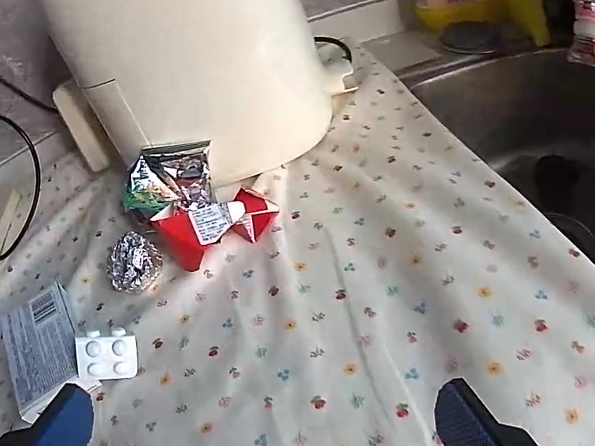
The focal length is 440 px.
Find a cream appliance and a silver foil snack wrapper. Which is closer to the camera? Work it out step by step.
Cream appliance: at (169, 2), depth: about 25.9 cm
Silver foil snack wrapper: at (134, 261), depth: about 31.0 cm
Compare the depths: 25.9 < 31.0
Closer to the camera: cream appliance
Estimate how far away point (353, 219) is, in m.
0.31
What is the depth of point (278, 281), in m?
0.29
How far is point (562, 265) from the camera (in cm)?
21.0
